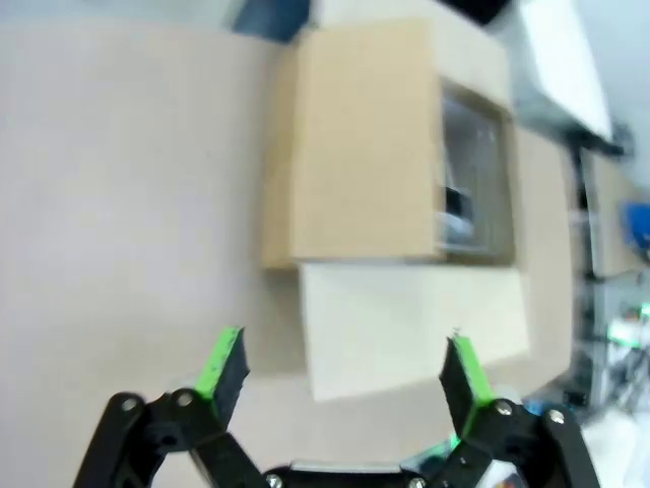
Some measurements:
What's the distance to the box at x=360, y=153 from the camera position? ~341 millimeters.
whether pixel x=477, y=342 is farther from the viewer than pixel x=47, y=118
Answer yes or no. Yes.
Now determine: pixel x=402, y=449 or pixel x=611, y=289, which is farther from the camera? Pixel x=611, y=289.
